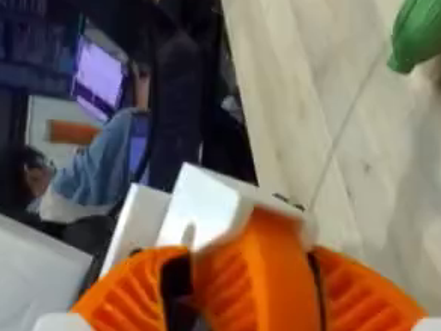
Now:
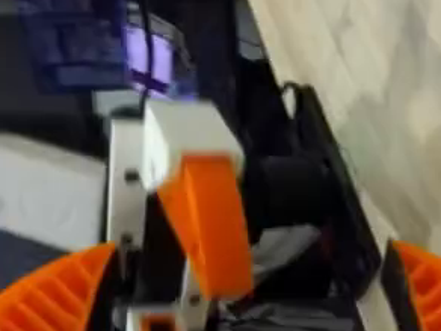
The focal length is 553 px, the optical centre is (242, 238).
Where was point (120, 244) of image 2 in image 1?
out of view
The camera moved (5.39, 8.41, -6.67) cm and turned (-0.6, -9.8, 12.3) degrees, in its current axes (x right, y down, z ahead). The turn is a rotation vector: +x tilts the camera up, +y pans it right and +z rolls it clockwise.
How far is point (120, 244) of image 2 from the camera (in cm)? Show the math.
Same point in image 1: out of view, so can't triangulate
Depth by eye ≈ 29.7 cm
